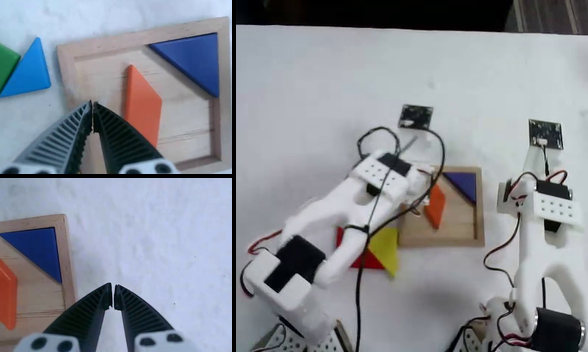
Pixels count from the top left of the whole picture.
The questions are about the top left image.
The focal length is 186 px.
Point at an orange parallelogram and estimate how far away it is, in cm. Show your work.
Location: (142, 104)
Endpoints: (125, 104), (160, 107)
Size in pixels = √((160 - 125)² + (107 - 104)²) = 35 px
True size ≈ 2.7 cm
Distance from the camera = focal length · true size / size in pixels = 186 · 2.7 / 35 = 14.3 cm
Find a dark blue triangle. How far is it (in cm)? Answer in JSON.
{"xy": [194, 60], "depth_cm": 13.6}
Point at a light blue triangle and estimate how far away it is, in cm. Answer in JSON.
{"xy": [28, 72], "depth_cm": 12.3}
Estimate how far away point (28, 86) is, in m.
0.12
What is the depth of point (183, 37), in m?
0.13
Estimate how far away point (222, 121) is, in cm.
14.7
